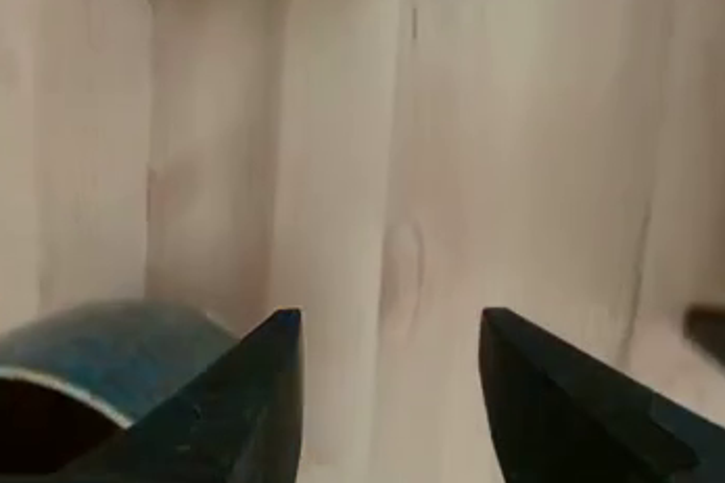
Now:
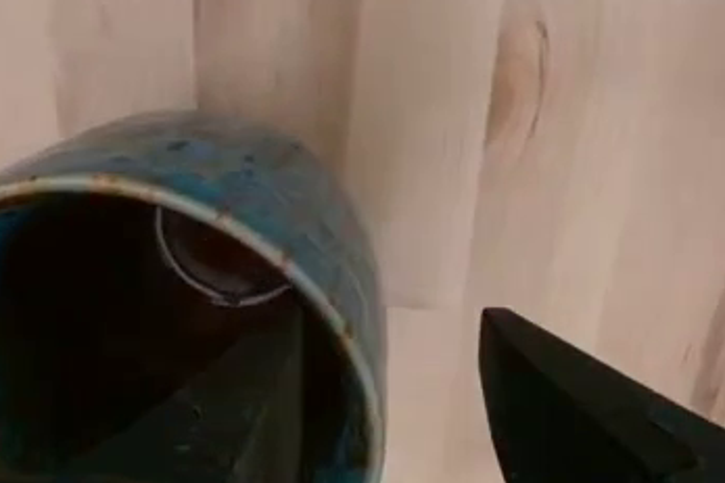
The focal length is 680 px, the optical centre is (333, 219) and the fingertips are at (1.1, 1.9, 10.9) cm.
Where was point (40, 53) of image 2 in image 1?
[27, 246]
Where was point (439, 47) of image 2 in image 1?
[337, 247]
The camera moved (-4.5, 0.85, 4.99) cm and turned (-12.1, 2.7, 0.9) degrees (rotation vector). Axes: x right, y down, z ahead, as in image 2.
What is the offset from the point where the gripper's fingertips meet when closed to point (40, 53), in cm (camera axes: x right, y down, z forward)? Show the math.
Same point in image 1: (27, 246)
Lens distortion: small
Without the rotation = (27, 246) rotated by (12.1, -2.7, -0.9) degrees = (-18, 105)
Disparity in x = -18 − 40 = -58 px
Pixels from centre = -18 − 333 = -351 px
Depth = (focal length × move right − pixels from centre × move ahead) / disparity = (680 × (-4.5) − (-351) × 4.99) / (-58) = (-3060 − (-1751.49)) / (-58) = -1308.51 / (-58) = 22.6 cm
Right of the camera = (x − centre x) × depth / focal length = (40 − 333) × 22.6 / 680 = -9.7 cm
Down from the camera = (y − centre y) × depth / focal length = (53 − 219) × 22.6 / 680 = -5.5 cm
From the fingertips = (right, down, depth) − fingertips = (-9.7, -5.5, 22.6) − (1.1, 1.9, 10.9) = (-10.8, -7.4, 11.7) cm
Would closing now pinch that exact spot? no
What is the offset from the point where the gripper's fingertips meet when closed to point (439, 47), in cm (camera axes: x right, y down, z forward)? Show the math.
Same point in image 1: (337, 247)
Lens distortion: small
Without the rotation = (337, 247) rotated by (12.1, -2.7, -0.9) degrees = (304, 102)
Disparity in x = 304 − 439 = -135 px
Pixels from centre = 304 − 333 = -29 px
Depth = (focal length × move right − pixels from centre × move ahead) / disparity = (680 × (-4.5) − (-29) × 4.99) / (-135) = (-3060 − (-144.71)) / (-135) = -2915.29 / (-135) = 21.6 cm
Right of the camera = (x − centre x) × depth / focal length = (439 − 333) × 21.6 / 680 = 3.4 cm
Down from the camera = (y − centre y) × depth / focal length = (47 − 219) × 21.6 / 680 = -5.5 cm
From the fingertips = (right, down, depth) − fingertips = (3.4, -5.5, 21.6) − (1.1, 1.9, 10.9) = (2.3, -7.4, 10.7) cm
Would closing now pinch that exact spot? no
